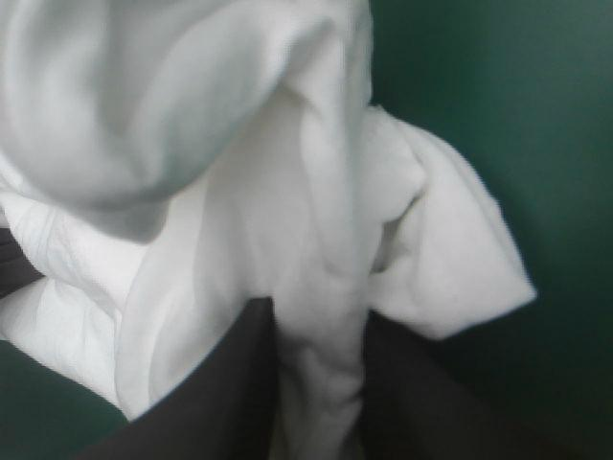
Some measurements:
* **distance from camera to the cover seen at x=450, y=249:** 9.5 centimetres.
* **measured distance the cover seen at x=450, y=249 to the point at x=426, y=214:** 0.9 centimetres.
* **depth of the point at x=589, y=315:** 8.7 centimetres.
* **true distance the point at x=606, y=411 to the point at x=506, y=335:** 2.1 centimetres.
* **the point at x=425, y=216 observed depth:** 9.8 centimetres.
* **viewer distance to the point at x=404, y=238:** 10.1 centimetres.
* **depth reading for the point at x=506, y=335:** 9.7 centimetres.
